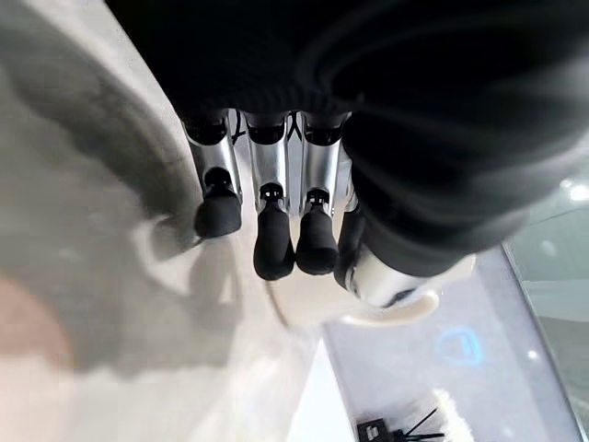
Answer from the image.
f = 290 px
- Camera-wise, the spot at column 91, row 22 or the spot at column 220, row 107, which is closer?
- The spot at column 220, row 107
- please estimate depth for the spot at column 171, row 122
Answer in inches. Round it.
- About 6 in
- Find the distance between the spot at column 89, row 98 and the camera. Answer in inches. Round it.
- About 4 in
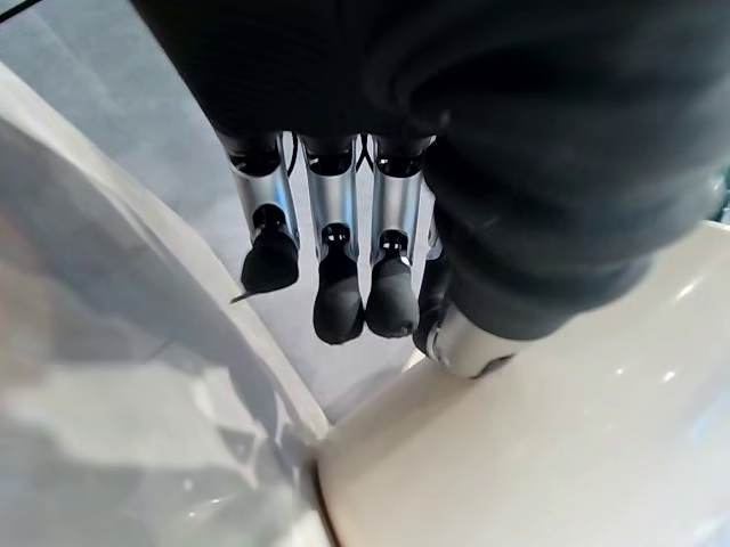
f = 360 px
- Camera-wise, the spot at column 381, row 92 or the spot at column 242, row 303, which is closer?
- The spot at column 381, row 92
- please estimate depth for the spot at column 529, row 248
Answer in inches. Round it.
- About 3 in
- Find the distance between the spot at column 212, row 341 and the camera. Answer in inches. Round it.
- About 5 in
